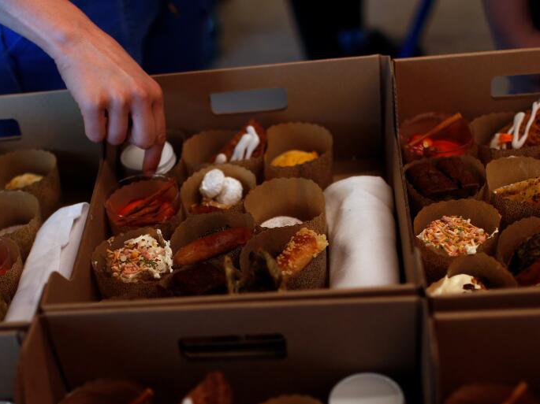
I'd like to know the width of the rolled white napkin @ 49,258.
(a) 2.3 cm
(b) 3.6 cm
b
